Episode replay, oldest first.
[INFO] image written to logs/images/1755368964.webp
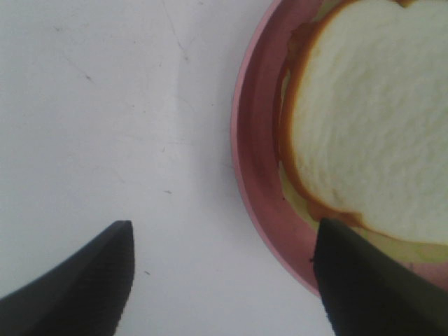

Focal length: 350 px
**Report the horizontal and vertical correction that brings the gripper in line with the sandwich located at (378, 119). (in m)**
0.067 right; 0.033 up

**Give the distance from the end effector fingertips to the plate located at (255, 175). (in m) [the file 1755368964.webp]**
0.082

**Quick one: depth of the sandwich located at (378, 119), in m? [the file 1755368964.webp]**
0.152

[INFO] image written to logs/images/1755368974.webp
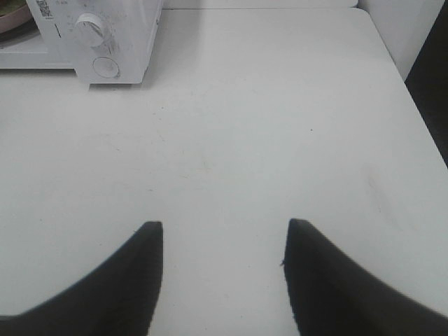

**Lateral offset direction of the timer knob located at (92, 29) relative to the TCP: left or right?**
left

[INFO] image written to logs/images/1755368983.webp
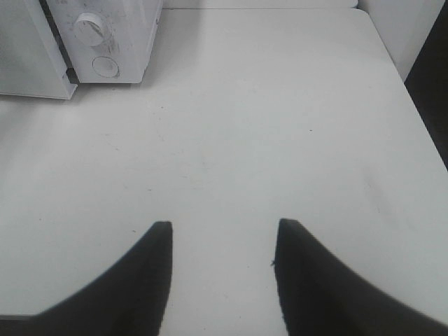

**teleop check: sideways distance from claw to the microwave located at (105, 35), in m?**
0.143 left

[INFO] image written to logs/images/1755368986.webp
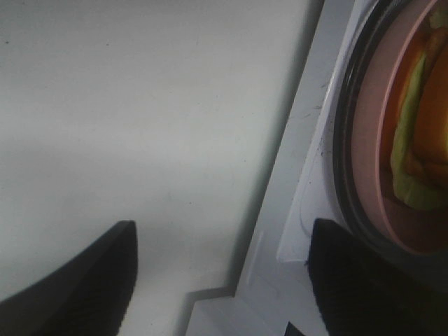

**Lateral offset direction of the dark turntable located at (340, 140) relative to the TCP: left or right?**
right

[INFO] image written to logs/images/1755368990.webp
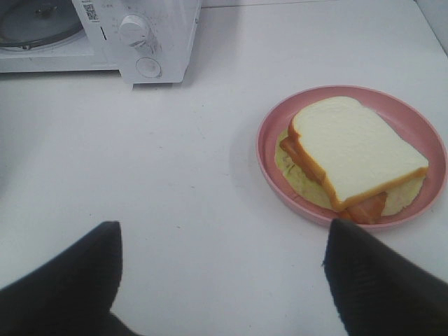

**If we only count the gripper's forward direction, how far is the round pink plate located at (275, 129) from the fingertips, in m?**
0.330

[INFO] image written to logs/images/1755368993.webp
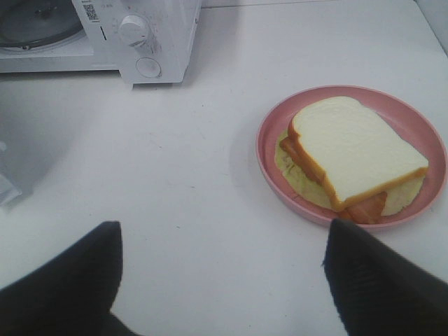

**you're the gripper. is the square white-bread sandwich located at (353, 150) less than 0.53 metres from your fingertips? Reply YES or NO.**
YES

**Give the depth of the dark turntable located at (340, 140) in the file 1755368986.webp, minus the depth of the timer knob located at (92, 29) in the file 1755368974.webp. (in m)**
-0.199

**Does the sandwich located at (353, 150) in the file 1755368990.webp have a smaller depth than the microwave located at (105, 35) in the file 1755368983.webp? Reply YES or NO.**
YES

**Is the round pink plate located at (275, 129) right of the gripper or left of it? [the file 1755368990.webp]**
right

